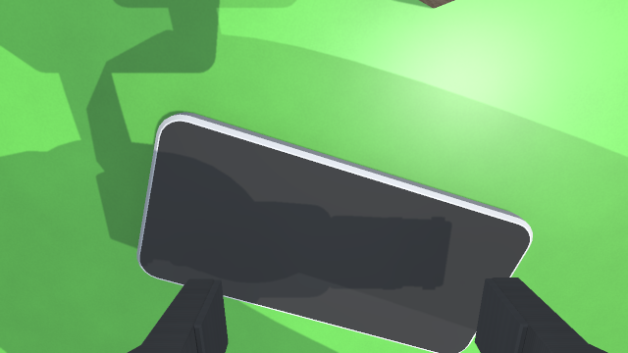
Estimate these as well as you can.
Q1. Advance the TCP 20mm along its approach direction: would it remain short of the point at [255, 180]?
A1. Yep.

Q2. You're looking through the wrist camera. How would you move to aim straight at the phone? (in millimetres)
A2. Left: 9mm, up: 10mm.

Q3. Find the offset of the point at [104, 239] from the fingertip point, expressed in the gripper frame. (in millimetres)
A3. Left: 100mm, up: 3mm, forward: 40mm.

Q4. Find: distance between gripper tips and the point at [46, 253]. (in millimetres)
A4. Approx. 133mm.

